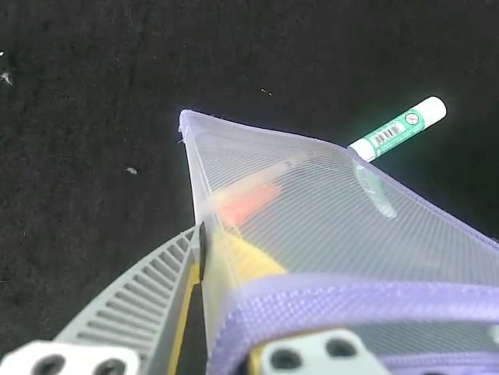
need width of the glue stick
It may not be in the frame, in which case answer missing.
2.0 cm
